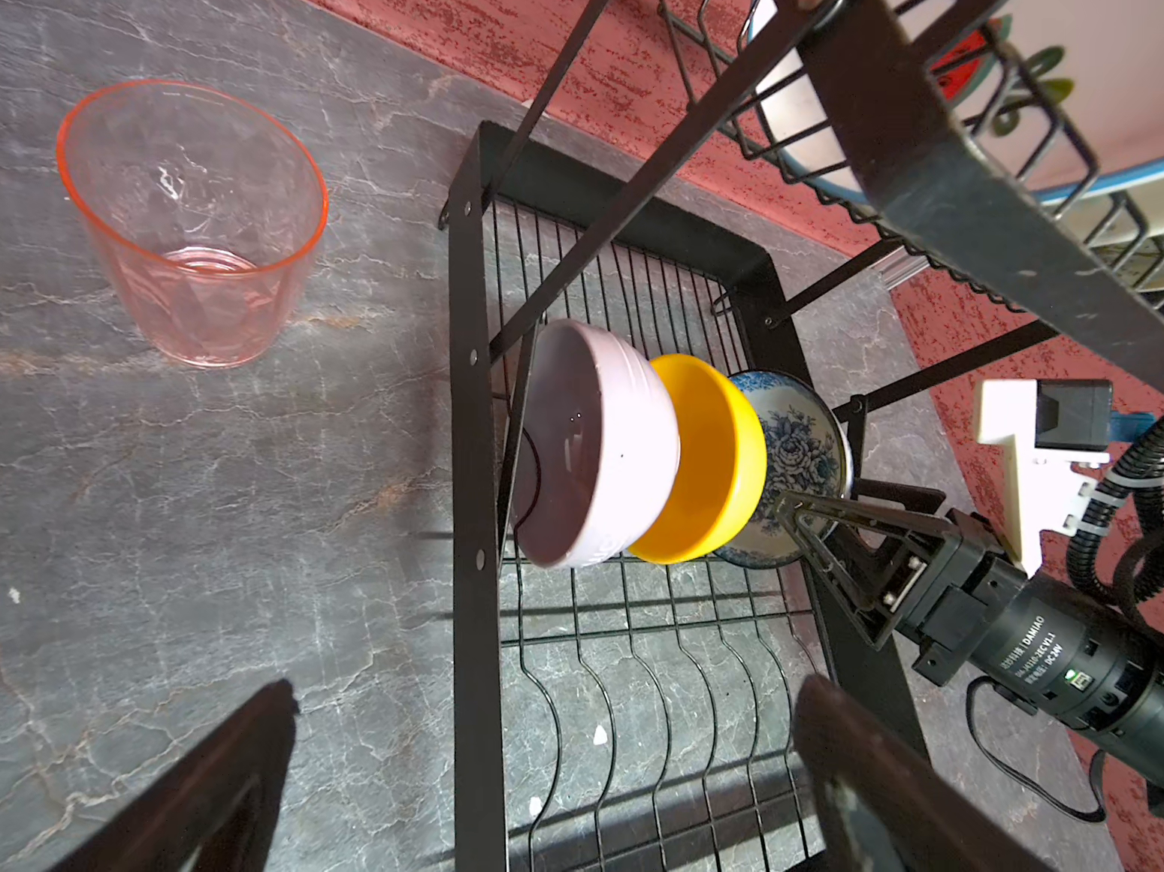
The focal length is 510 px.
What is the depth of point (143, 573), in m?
0.21
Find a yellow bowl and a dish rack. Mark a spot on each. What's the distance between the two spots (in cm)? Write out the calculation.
Yellow bowl: at (710, 471), depth ≈ 25.8 cm
Dish rack: at (477, 454), depth ≈ 24.0 cm
Gap across the image ≈ 11.6 cm
Depth gap = 25.8 - 24.0 = 1.8 cm
Distance = √(gap across the image² + depth gap²) = √(11.6² + 1.8²) = 11.7 cm
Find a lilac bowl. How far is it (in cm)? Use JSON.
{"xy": [597, 446], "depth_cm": 21.0}
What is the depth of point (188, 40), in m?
0.31
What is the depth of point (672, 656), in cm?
32.1
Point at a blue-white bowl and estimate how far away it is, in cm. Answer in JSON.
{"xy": [796, 439], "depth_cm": 33.3}
